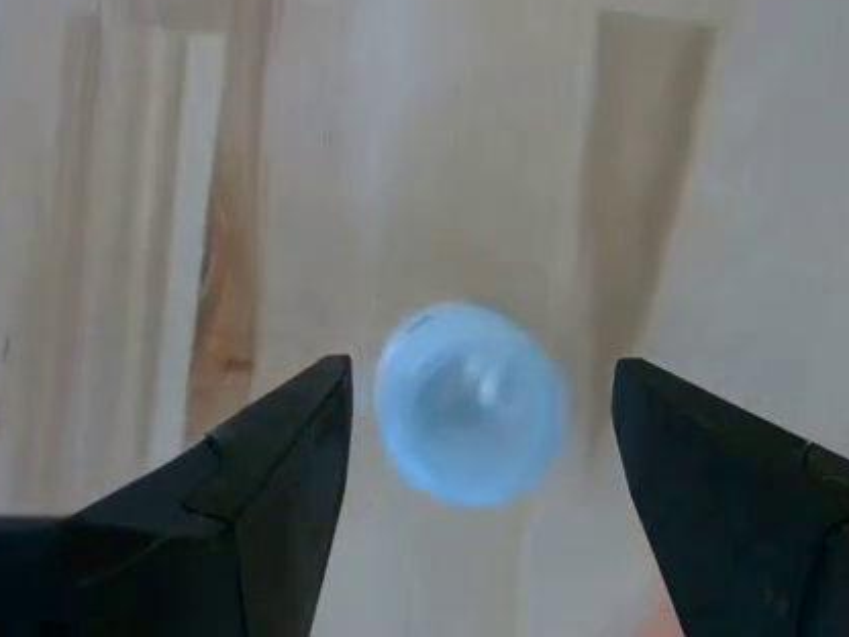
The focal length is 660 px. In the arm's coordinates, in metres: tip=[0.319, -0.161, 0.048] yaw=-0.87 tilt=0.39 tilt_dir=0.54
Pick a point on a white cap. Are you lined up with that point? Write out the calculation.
White cap: pixel (470, 405)
Where the gripper would land: (496, 390)
Gap right in the image ~ -0.004 m
Gap up in the image ~ -0.002 m
Image right, in the arm's axes = (cos(yaw), sin(yaw)) = (cos(-0.87), sin(-0.87)) = (0.645, -0.764)
Image up, in the arm's axes = (-sin(yaw), cos(yaw)) = (0.764, 0.645)
Move = gap right * image right + gap up * image up = -0.004 * (0.645, -0.764) + (-0.002) * (0.764, 0.645) = (-0.004, 0.002) m
New position = tip + move = (0.319, -0.161) + (-0.004, 0.002) = (0.315, -0.159) m
Length of the move = sqrt((-0.004)**2 + 0.002**2) = 0.004 m
Lined up (within 0.02 m)? 0.004 < 0.02, so yes
